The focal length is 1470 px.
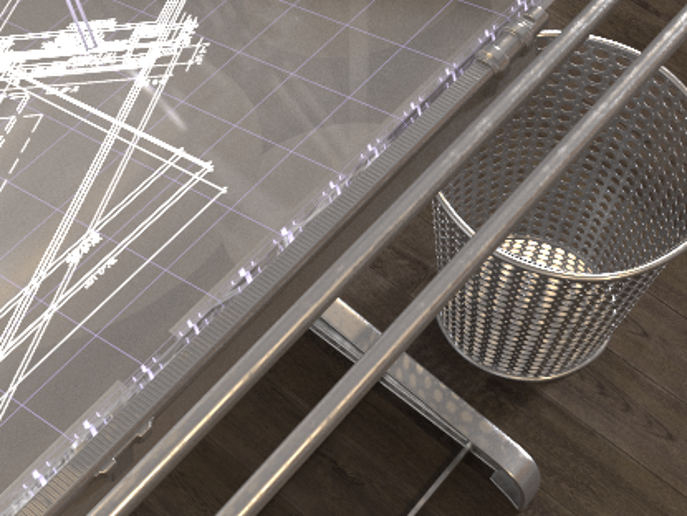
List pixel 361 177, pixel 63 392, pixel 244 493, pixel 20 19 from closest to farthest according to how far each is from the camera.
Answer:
1. pixel 244 493
2. pixel 63 392
3. pixel 361 177
4. pixel 20 19

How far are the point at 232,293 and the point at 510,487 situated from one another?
992mm

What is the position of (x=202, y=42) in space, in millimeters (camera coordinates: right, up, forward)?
(-110, 169, 1138)

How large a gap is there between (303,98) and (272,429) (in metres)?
0.90

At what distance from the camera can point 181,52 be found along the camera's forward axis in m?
1.14

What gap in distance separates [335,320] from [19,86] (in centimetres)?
79

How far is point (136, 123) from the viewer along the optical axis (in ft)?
3.57

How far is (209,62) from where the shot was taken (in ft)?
3.68

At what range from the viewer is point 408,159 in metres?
1.01

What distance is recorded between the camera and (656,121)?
7.16 feet

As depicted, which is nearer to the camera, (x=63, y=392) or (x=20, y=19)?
(x=63, y=392)

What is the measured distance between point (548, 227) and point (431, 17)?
1.01m

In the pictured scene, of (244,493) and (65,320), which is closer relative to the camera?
(244,493)

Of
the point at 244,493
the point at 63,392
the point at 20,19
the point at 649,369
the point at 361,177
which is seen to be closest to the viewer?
the point at 244,493

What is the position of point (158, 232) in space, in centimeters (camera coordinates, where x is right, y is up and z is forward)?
(-13, 2, 100)

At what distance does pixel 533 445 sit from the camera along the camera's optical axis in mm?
1904

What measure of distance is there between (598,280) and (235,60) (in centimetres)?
63

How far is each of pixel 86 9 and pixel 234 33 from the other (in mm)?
145

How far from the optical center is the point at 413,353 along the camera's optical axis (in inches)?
77.3

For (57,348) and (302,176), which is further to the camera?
(302,176)

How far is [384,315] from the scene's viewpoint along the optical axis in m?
1.99

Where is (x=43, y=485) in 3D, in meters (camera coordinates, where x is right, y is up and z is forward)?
(-0.18, -0.13, 0.89)

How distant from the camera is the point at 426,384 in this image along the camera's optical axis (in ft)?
6.04
